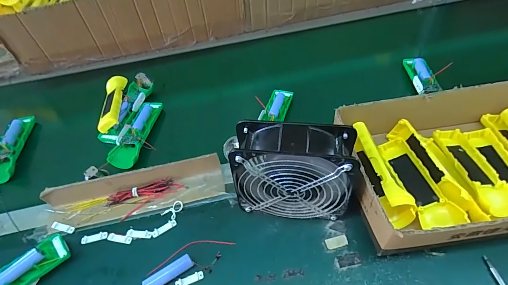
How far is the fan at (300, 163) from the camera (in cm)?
39.3
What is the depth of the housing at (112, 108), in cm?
61.3
